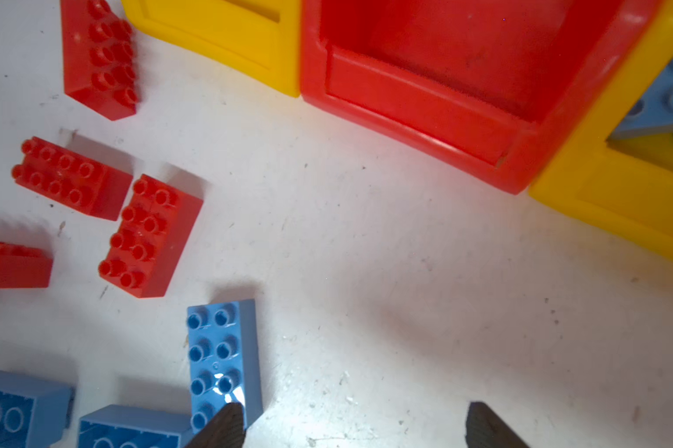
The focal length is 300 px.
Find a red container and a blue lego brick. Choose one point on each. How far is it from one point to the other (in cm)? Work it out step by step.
Red container: pixel (474, 74), depth ≈ 16.7 cm
Blue lego brick: pixel (129, 439), depth ≈ 16.7 cm
Gap in the image plane ≈ 27.5 cm
Depth gap = 16.7 - 16.7 = 0.0 cm
Distance = √(gap in the image plane² + depth gap²) = √(27.5² + 0.0²) = 27.5 cm
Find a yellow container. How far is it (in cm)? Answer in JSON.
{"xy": [240, 26], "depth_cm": 14.8}
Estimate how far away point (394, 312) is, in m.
0.167
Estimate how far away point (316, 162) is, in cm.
18.3
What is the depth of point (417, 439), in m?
0.159
